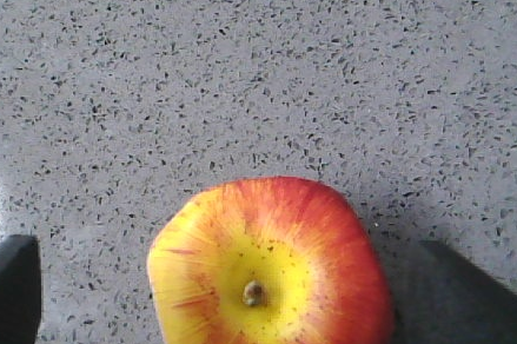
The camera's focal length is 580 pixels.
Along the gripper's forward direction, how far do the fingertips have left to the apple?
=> about 0.024 m
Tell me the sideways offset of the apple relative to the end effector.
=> right by 0.012 m
